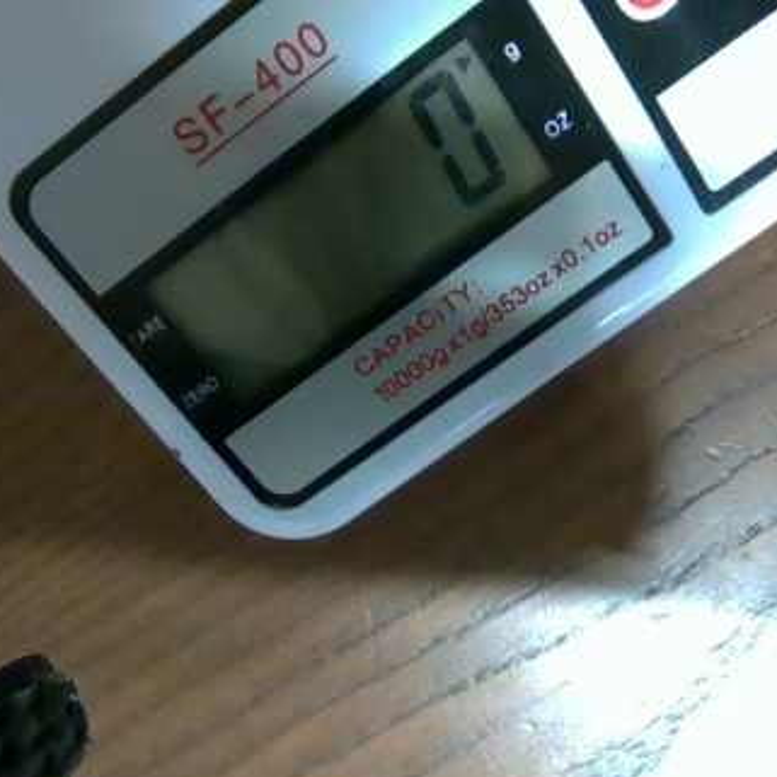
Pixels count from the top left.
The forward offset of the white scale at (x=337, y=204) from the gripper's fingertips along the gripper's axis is 3.4 centimeters.
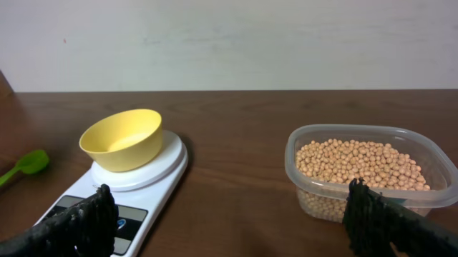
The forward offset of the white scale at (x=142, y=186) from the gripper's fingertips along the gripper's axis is 17.4 centimeters.
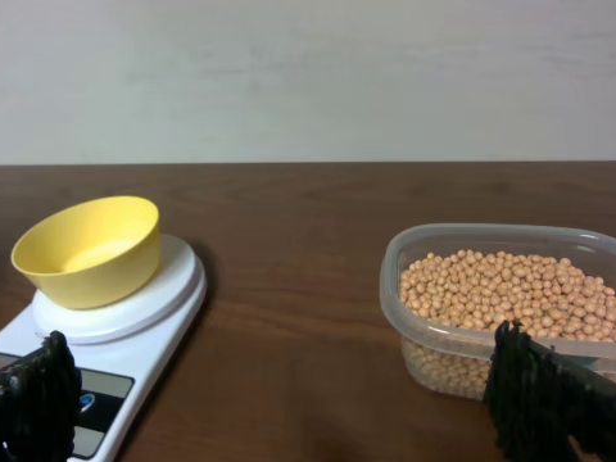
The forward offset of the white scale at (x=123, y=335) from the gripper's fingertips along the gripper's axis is 17.4 centimeters.
